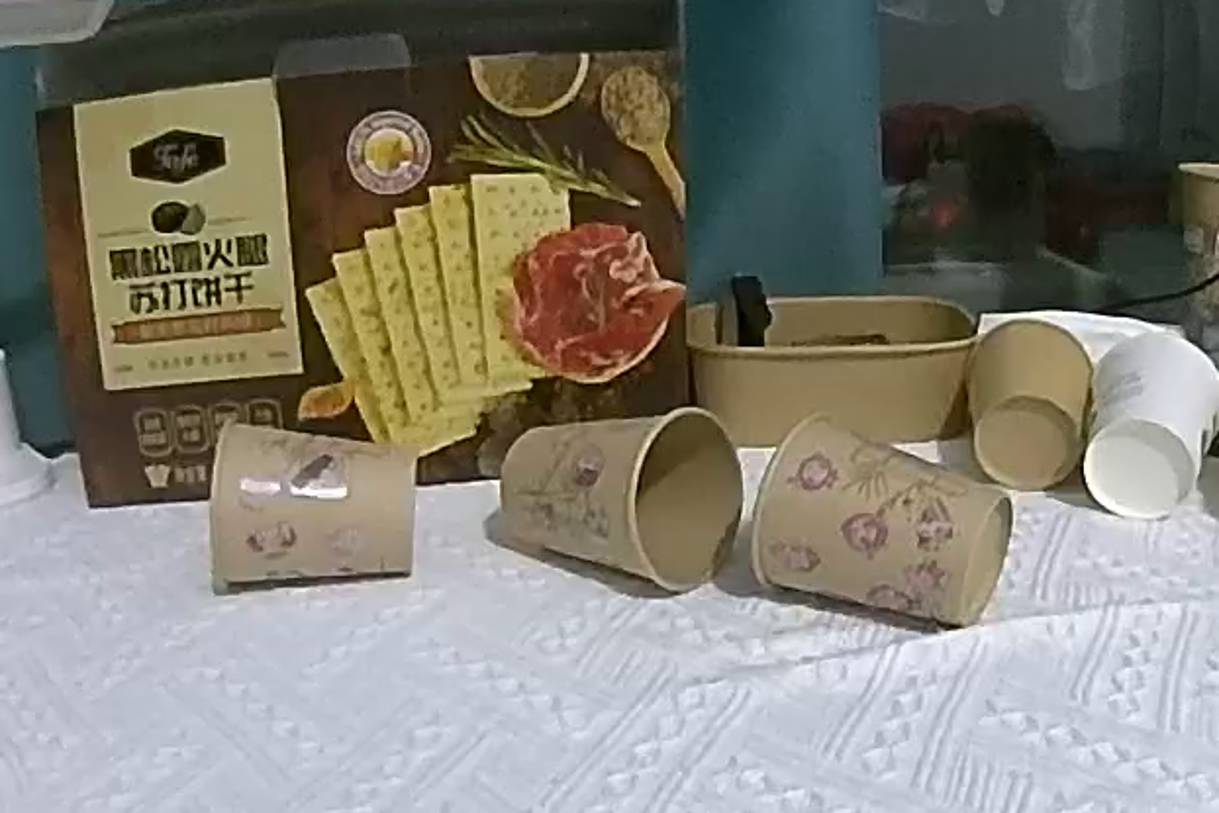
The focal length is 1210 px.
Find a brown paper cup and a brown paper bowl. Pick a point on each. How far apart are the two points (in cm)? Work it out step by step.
Brown paper cup: pixel (865, 524), depth ≈ 44.1 cm
Brown paper bowl: pixel (298, 506), depth ≈ 47.5 cm
Offset in the image plane ≈ 22.6 cm
Depth offset = 47.5 - 44.1 = 3.4 cm
Straight-line distance = √(offset in the image plane² + depth offset²) = √(22.6² + 3.4²) = 22.9 cm
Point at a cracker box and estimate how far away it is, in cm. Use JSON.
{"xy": [396, 214], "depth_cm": 55.9}
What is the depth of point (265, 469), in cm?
47.2
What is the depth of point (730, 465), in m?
0.517
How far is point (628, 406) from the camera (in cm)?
61.6
